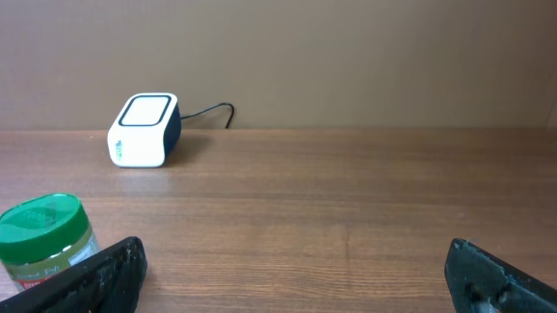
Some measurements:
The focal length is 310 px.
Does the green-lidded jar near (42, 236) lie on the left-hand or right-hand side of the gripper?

left

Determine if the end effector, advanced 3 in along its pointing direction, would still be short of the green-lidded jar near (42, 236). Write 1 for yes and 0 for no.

1

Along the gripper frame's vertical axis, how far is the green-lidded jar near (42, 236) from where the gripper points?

down 4.1 in

